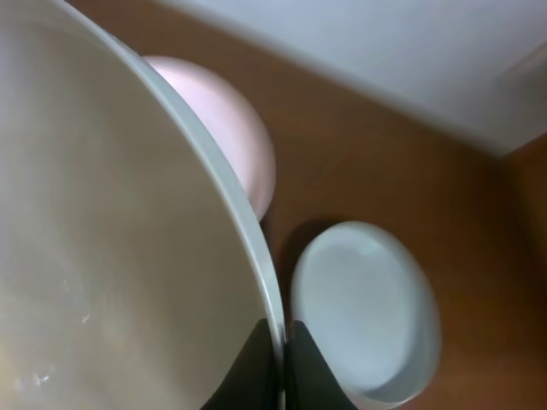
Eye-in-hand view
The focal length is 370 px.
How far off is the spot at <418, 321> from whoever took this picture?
about 17.3 in

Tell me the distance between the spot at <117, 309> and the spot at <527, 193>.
about 32.9 in

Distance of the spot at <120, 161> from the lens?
about 4.9 in

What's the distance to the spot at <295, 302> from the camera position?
about 14.1 in

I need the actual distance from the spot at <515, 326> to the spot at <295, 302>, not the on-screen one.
about 15.5 in

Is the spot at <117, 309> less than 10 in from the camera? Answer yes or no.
yes

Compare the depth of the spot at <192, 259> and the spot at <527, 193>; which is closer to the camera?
the spot at <192, 259>

